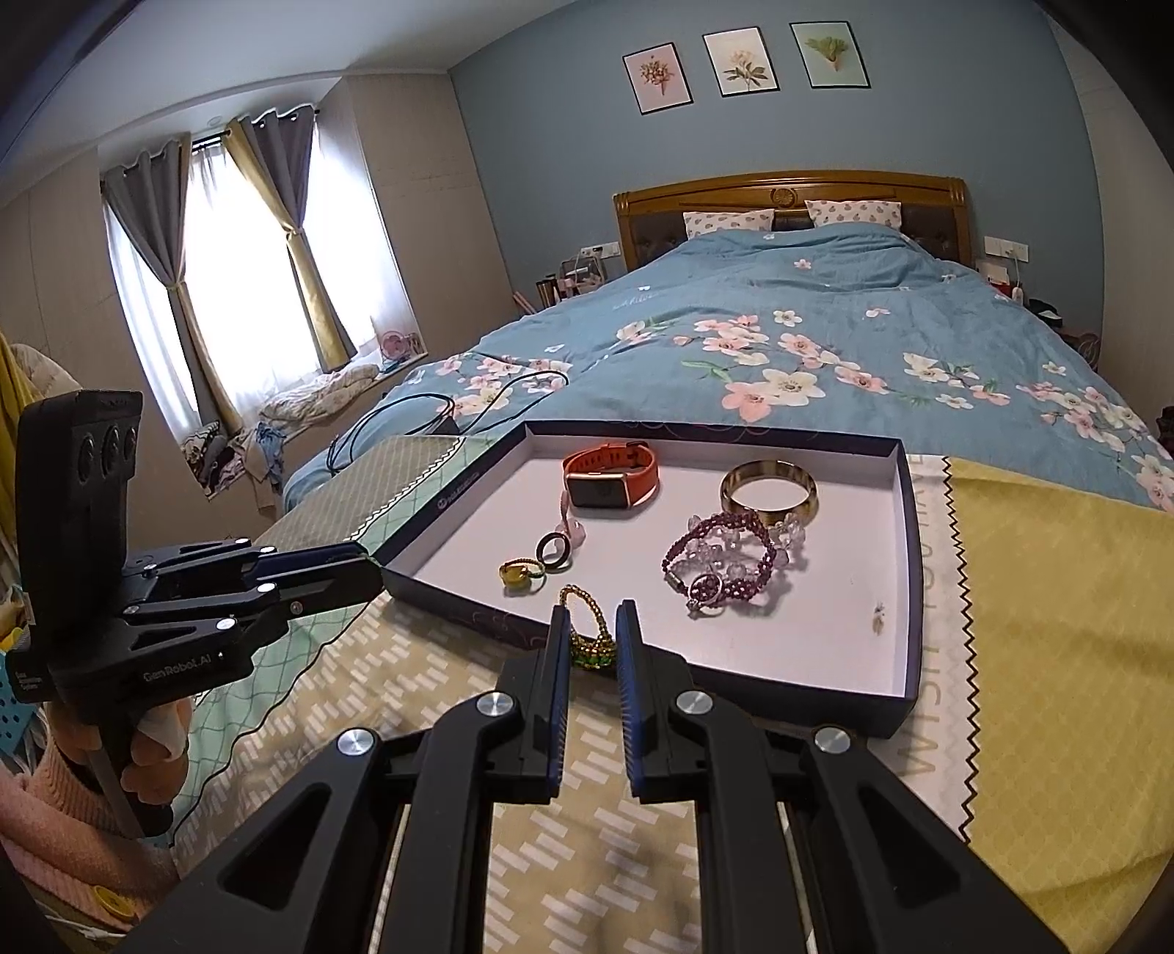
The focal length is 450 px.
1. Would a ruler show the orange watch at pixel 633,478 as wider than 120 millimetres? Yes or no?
No
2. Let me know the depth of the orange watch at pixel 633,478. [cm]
28.3
